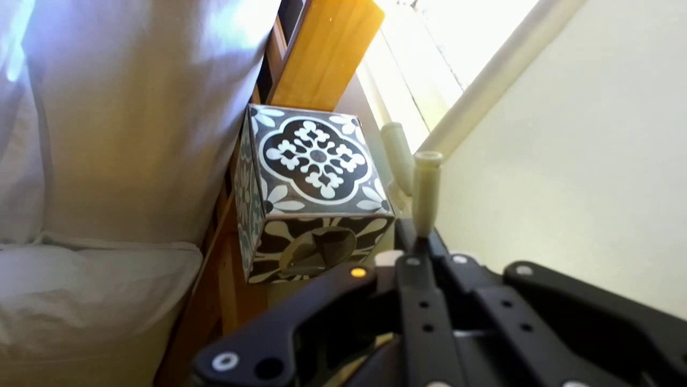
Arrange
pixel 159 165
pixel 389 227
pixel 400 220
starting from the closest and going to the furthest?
pixel 400 220 < pixel 389 227 < pixel 159 165

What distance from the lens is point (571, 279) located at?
0.382ft

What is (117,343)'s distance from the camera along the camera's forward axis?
2.299 ft

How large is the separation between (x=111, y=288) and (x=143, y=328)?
0.10 metres

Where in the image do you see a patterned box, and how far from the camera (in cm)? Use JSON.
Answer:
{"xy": [317, 161], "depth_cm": 34.3}

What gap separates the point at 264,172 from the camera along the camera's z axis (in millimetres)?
317

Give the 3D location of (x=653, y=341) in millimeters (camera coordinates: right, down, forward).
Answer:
(72, 34, 92)

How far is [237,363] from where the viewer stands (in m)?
0.09

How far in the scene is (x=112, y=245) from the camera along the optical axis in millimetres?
664

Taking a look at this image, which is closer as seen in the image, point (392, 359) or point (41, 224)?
point (392, 359)

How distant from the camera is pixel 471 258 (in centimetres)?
13.1

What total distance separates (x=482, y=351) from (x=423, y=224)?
0.199ft

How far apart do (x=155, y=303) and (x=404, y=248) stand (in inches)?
26.60

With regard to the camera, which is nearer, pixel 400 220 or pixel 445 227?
pixel 400 220

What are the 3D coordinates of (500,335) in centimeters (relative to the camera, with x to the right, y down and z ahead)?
(3.5, 3.2, 8.9)

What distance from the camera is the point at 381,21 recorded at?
1.111ft

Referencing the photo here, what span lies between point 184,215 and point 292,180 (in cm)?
41.2

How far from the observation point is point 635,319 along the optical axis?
0.322 feet
